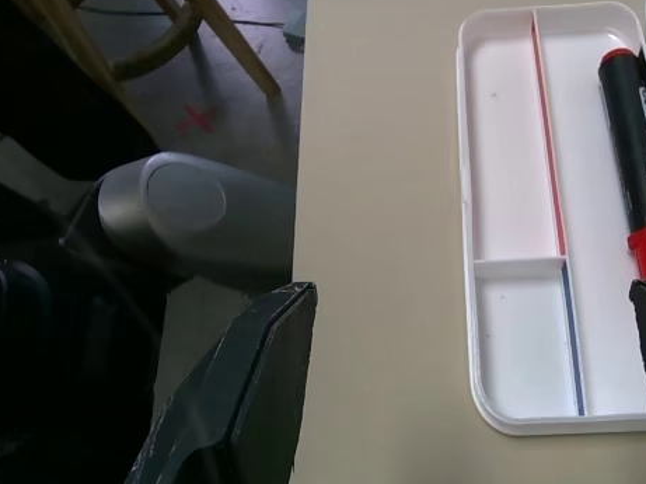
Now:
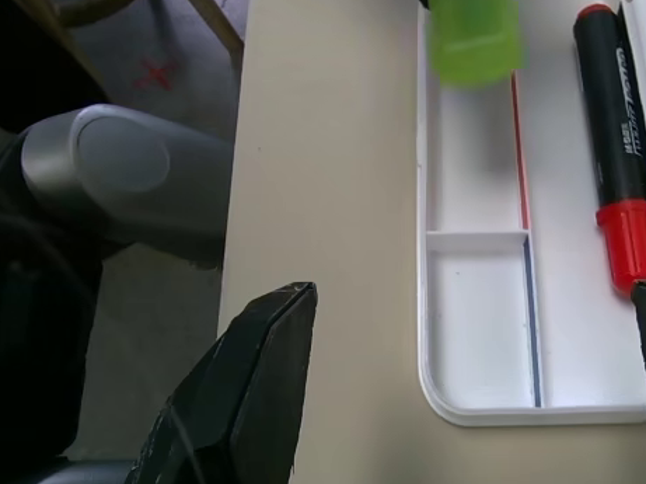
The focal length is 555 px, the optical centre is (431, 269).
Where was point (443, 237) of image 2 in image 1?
[488, 265]
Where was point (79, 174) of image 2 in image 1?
[148, 216]
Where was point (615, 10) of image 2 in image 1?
[637, 53]
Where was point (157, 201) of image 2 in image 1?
[216, 239]
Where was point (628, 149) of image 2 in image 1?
out of view
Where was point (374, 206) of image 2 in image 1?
[424, 239]
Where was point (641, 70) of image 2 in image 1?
out of view
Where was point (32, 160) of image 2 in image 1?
[108, 205]
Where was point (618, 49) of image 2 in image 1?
[641, 88]
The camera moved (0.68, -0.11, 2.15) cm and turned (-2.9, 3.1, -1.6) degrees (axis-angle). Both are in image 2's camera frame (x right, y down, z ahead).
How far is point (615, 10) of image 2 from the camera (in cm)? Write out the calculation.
Same point in image 1: (637, 53)
Lens distortion: small
Without the rotation = (637, 53) rotated by (2.9, -3.1, 1.6) degrees = (614, 30)
Parallax in y = 30 − 10 = 20 px
Pixels from centre = 30 − 269 = -239 px
Depth = (focal length × move down − pixels from centre × move ahead) ÷ parallax = (555 × (-0.11) − (-239) × 2.15) ÷ 20 = (-61.05 − (-513.85)) ÷ 20 = 452.8 ÷ 20 = 22.6 cm
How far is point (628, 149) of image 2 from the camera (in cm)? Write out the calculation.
Same point in image 1: out of view, so can't triangulate
Depth ≈ 19.9 cm
